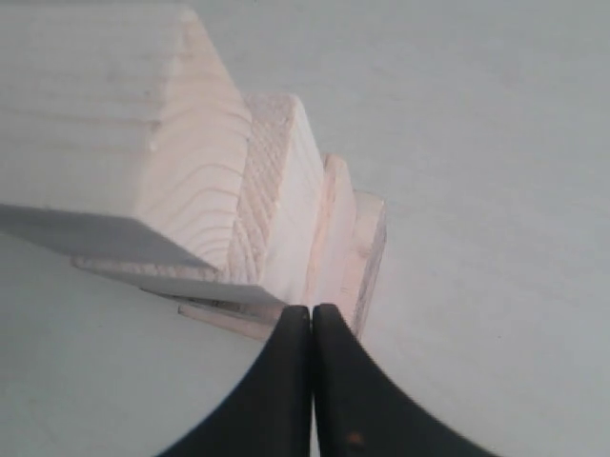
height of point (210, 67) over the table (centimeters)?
Its height is 21.6 cm.

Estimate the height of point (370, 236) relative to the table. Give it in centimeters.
Its height is 7.9 cm.

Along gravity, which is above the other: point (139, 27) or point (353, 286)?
Point (139, 27) is higher.

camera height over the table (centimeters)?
The camera is at 28.8 cm.

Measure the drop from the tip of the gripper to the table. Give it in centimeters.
I'd estimate 16.5 cm.

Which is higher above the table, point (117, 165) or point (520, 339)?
It's point (117, 165).

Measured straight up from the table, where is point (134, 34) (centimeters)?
Its height is 22.7 cm.

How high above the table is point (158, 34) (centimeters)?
It's 22.7 cm up.

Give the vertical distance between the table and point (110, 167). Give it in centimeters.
Its height is 22.7 cm.

